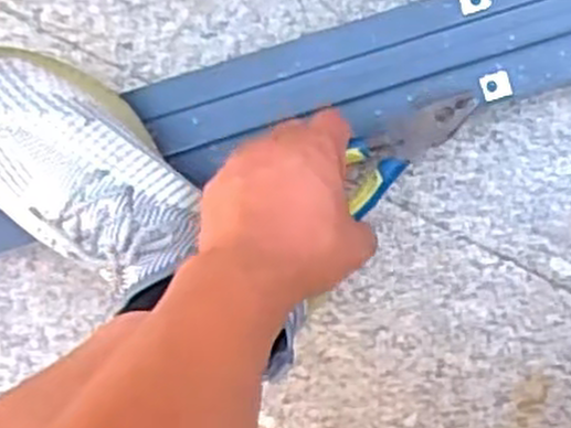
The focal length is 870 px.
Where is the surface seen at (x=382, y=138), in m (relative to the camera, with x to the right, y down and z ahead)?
(0.068, -0.052, 0.598)

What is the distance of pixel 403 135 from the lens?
1.961 feet

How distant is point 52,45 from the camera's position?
77.7 cm

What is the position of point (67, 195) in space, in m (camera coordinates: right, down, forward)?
(-0.137, -0.011, 0.630)

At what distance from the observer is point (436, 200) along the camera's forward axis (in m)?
0.695

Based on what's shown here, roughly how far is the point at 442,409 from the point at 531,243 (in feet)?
0.515

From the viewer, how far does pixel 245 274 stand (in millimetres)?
461

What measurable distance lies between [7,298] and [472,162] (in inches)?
15.76

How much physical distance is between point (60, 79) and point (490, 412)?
0.404 metres

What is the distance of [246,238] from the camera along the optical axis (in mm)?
497

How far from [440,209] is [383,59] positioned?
0.422 ft

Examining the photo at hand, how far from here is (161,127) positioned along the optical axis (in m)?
0.686

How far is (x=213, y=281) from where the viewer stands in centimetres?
45.1

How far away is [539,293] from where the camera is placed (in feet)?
2.221

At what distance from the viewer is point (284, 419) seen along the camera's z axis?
73.1cm

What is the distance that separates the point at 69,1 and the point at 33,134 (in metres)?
0.179

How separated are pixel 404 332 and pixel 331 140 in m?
0.212

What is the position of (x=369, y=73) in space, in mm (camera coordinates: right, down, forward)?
(65, -105, 655)
